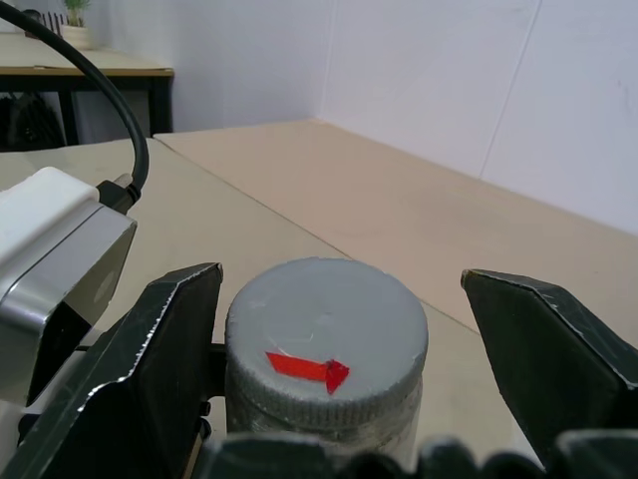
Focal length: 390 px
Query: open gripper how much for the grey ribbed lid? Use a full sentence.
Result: Measured across, the grey ribbed lid comes to 1.6 in.
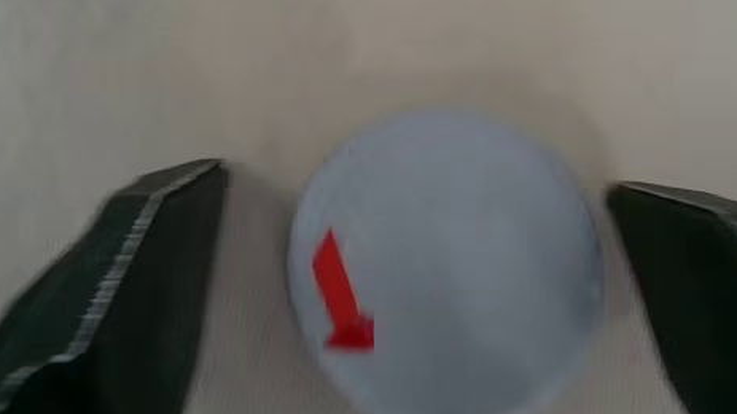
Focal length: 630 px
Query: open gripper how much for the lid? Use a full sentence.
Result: Measured across, the lid comes to 1.9 in.
